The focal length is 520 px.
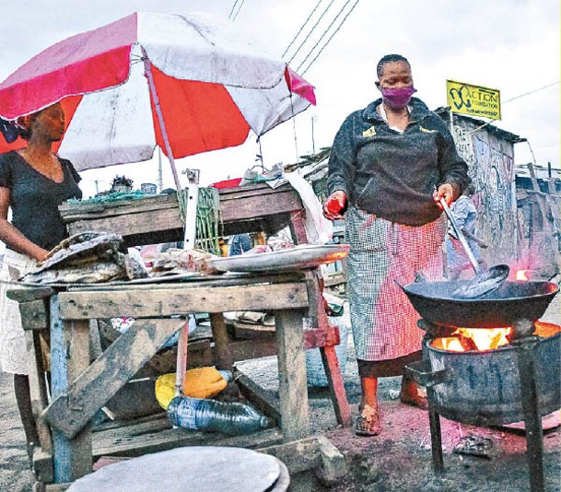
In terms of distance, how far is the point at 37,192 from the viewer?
10.6ft

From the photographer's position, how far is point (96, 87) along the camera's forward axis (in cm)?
314

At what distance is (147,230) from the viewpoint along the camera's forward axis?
3.56 meters

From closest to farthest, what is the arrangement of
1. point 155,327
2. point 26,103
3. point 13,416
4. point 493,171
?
point 155,327 < point 26,103 < point 13,416 < point 493,171

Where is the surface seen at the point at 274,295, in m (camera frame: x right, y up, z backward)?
(-0.03, -0.19, -2.03)

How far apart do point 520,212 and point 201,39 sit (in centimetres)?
1489

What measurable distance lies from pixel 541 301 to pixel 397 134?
5.15ft

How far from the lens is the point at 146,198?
11.7 feet

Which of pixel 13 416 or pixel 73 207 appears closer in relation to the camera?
pixel 73 207

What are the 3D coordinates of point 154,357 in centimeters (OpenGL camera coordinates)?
(-78, -69, -321)

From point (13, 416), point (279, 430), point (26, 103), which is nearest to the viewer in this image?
point (279, 430)

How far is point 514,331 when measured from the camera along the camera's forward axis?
212 cm

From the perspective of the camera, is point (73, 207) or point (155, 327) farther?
point (73, 207)

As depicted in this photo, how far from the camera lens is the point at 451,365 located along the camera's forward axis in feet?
7.45

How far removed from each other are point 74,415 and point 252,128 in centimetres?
368

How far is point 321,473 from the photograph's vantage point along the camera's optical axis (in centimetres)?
226

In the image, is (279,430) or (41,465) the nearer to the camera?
(41,465)

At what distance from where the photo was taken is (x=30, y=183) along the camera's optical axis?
3.21 metres

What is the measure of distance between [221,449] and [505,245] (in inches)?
559

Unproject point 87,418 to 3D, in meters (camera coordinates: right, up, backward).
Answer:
(-0.73, -0.65, -1.96)

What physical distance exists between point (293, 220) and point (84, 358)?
6.49 feet

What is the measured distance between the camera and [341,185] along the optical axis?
10.8ft

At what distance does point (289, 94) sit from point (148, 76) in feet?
4.00
